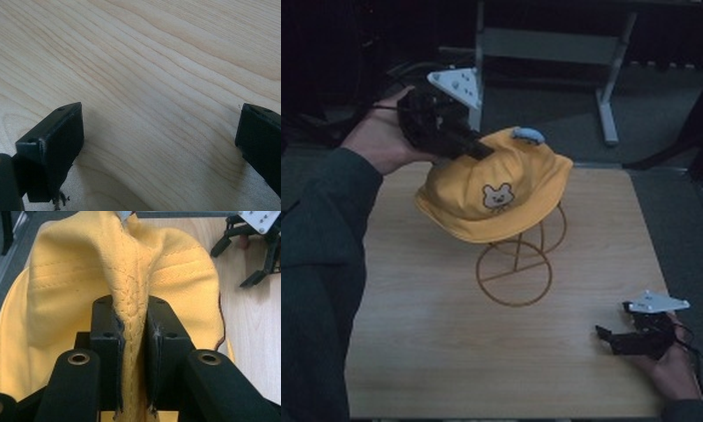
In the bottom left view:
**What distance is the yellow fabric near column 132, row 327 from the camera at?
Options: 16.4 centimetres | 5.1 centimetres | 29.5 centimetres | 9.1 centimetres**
9.1 centimetres

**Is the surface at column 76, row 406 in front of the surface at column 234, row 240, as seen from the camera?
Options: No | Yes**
Yes

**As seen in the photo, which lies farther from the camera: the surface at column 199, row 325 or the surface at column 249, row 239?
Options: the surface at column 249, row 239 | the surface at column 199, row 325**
the surface at column 249, row 239

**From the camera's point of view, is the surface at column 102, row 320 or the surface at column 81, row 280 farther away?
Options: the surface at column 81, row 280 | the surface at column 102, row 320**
the surface at column 81, row 280

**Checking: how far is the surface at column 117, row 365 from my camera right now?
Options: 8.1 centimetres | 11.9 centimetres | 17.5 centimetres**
8.1 centimetres

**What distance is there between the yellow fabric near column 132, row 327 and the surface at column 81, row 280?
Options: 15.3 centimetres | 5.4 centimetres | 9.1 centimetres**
5.4 centimetres

